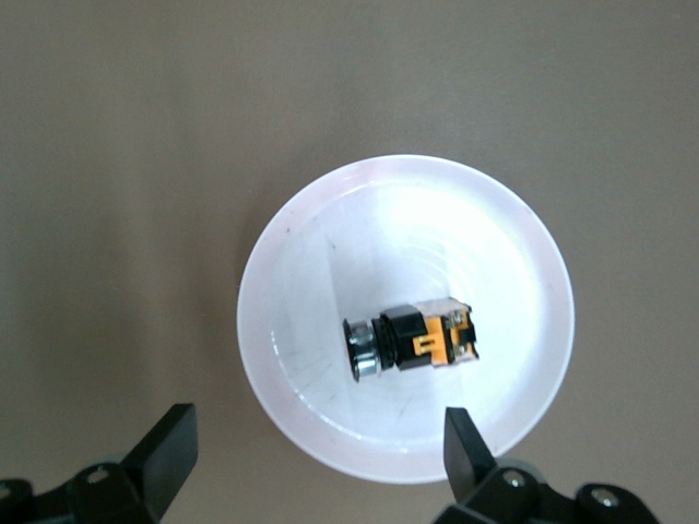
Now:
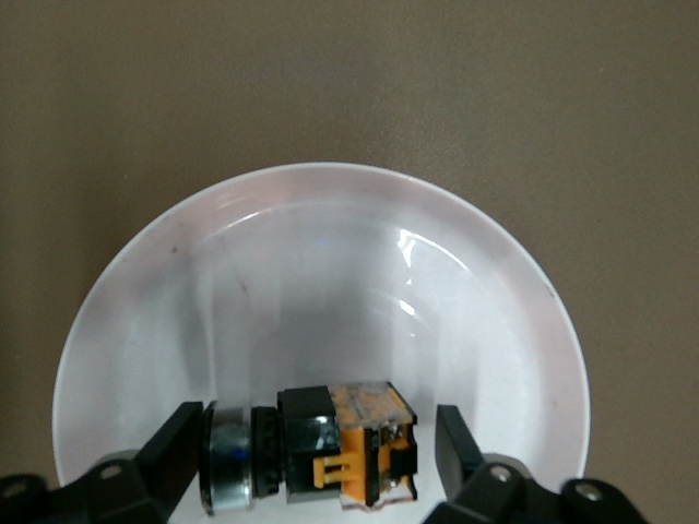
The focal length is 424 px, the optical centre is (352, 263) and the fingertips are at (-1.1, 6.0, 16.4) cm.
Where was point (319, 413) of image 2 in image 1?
[411, 315]
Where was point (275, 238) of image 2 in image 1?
[348, 213]
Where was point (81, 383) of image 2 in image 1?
[248, 319]
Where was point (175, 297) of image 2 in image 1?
[292, 260]
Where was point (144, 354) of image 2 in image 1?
[280, 298]
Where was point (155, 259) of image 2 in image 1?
[278, 237]
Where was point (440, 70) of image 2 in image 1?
[434, 84]
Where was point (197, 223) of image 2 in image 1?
[301, 210]
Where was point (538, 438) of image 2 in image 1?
[544, 311]
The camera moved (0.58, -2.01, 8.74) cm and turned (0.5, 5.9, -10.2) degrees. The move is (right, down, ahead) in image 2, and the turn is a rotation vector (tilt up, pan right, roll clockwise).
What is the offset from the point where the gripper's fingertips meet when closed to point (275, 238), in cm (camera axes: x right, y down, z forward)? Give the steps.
In image 1: (348, 213)
Lens distortion: small
Corrected for the turn = (348, 213) rotated by (-0.5, -5.9, 10.2) degrees = (313, 213)
Disparity in x = 313 - 275 = 38 px
Pixels from centre = 313 - 352 = -39 px
Depth = (focal length × move right - pixels from centre × move ahead) / disparity = (424 × 0.58 - (-39) × 8.74) / 38 = (245.92 - (-340.86)) / 38 = 586.78 / 38 = 15.4 cm
Right of the camera = (x - centre x) × depth / focal length = (275 - 352) × 15.4 / 424 = -2.8 cm
Down from the camera = (y - centre y) × depth / focal length = (238 - 263) × 15.4 / 424 = -0.9 cm
Offset = (right, down, depth) - fingertips = (-2.8, -0.9, 15.4) - (-1.1, 6.0, 16.4) = (-1.7, -6.9, -1.0) cm
Between the fingers? no
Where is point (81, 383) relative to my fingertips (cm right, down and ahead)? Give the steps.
In image 1: (248, 319)
Lens distortion: small
Corrected for the turn = (248, 319) rotated by (-0.5, -5.9, 10.2) degrees = (191, 301)
Disparity in x = 191 - 81 = 110 px
Pixels from centre = 191 - 352 = -161 px
Depth = (focal length × move right - pixels from centre × move ahead) / disparity = (424 × 0.58 - (-161) × 8.74) / 110 = (245.92 - (-1407.14)) / 110 = 1653.06 / 110 = 15.0 cm
Right of the camera ≈ -9.7 cm
Down from the camera ≈ 4.3 cm
Offset = (right, down, depth) - fingertips = (-9.7, 4.3, 15.0) - (-1.1, 6.0, 16.4) = (-8.6, -1.7, -1.4) cm
Between the fingers? no
